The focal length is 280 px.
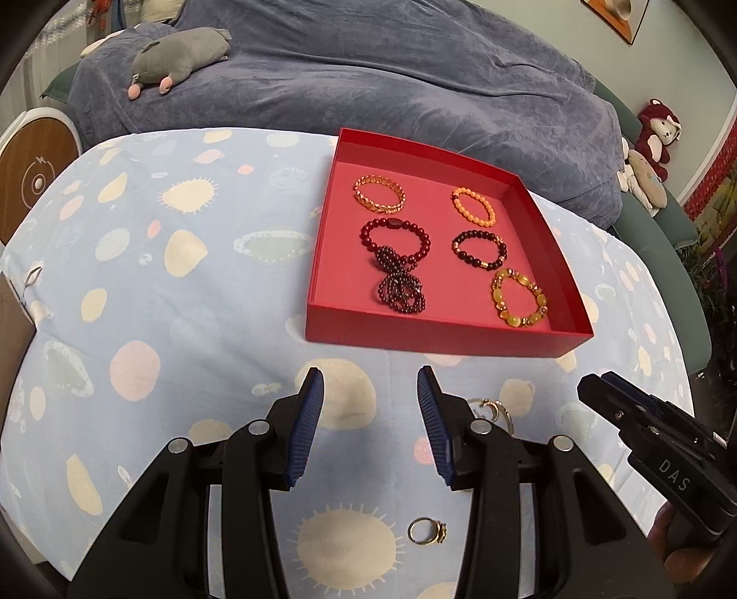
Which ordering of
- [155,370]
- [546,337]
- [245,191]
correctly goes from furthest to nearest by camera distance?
[245,191] → [546,337] → [155,370]

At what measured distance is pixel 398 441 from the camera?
0.168 meters

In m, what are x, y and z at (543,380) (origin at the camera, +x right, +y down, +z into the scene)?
(0.159, 0.074, 0.215)

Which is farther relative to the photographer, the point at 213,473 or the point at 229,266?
the point at 229,266

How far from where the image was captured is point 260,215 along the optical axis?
0.247 metres

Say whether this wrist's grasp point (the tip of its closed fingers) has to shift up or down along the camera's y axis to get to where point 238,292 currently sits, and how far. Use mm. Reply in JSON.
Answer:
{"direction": "up", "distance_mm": 40}

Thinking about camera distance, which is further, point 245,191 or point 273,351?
point 245,191

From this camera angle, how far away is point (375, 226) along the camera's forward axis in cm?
26.6

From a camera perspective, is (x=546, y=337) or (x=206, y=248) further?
(x=206, y=248)

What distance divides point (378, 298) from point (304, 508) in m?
0.161

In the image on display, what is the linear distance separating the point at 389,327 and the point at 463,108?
0.909m

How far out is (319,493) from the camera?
13.9 centimetres

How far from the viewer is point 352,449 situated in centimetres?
15.9

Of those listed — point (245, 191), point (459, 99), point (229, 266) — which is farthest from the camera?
point (459, 99)

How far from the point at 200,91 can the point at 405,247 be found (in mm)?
824

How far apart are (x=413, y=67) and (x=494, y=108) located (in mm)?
355

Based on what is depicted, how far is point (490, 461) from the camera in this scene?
2.39 inches

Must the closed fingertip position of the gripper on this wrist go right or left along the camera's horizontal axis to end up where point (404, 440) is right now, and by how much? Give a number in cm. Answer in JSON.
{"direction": "right", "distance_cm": 2.3}

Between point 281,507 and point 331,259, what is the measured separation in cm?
18.9

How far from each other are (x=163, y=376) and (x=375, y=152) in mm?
313

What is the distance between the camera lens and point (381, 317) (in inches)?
6.33

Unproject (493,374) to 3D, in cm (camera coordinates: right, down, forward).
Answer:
(10.1, 6.1, 20.9)

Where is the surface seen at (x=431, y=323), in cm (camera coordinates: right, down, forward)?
(3.7, 1.4, 16.6)

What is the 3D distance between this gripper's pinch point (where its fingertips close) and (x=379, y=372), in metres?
0.063

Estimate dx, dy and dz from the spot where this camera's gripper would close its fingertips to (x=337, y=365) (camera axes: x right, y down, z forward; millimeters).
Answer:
(-21, 10, 57)

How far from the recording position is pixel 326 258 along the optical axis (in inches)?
9.18

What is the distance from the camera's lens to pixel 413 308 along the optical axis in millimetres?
222
